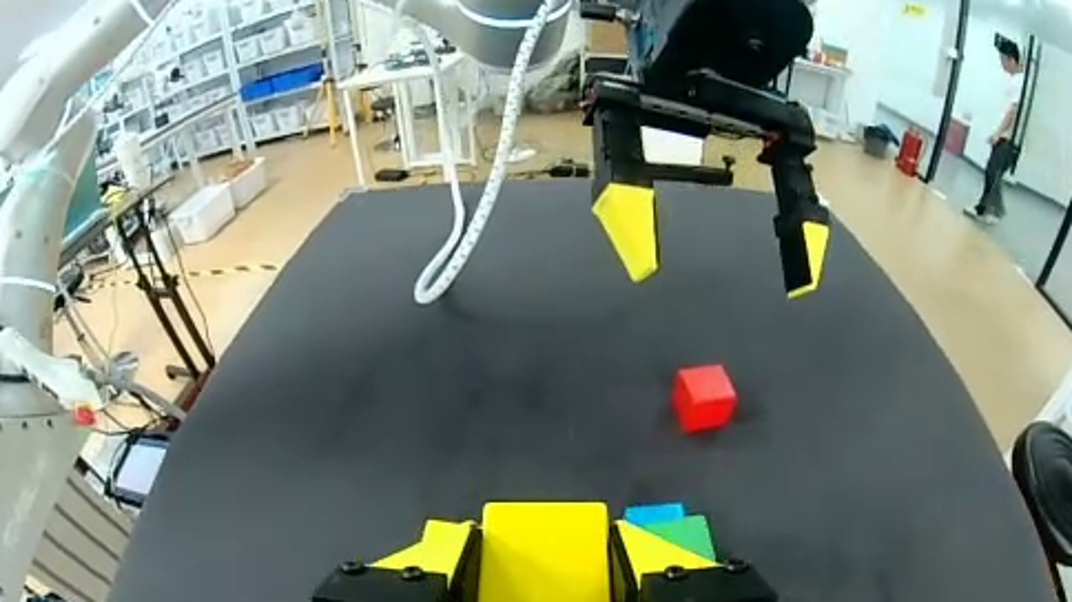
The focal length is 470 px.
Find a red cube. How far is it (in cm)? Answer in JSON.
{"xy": [703, 397], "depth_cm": 27.7}
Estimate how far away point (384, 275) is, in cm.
42.3
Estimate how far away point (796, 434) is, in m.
0.288
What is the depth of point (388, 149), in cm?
299.9
